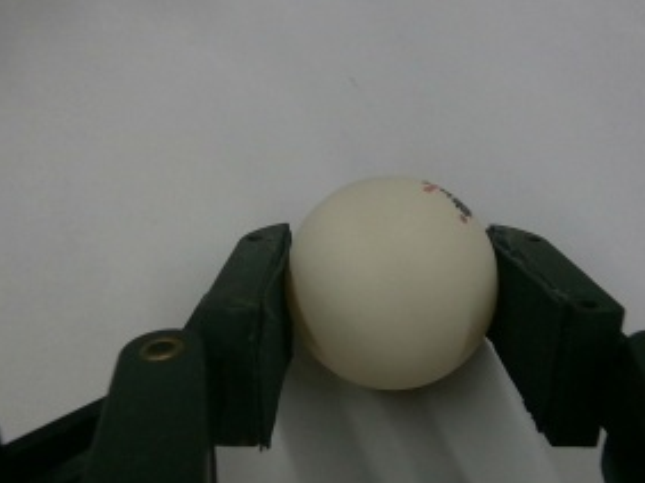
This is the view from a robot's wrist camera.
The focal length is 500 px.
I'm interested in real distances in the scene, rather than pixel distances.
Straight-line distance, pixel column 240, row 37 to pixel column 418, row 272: 4in.
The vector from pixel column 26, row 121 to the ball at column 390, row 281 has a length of 4in.
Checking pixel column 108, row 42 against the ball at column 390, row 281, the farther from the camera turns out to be pixel column 108, row 42.
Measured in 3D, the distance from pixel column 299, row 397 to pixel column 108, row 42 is 5in.
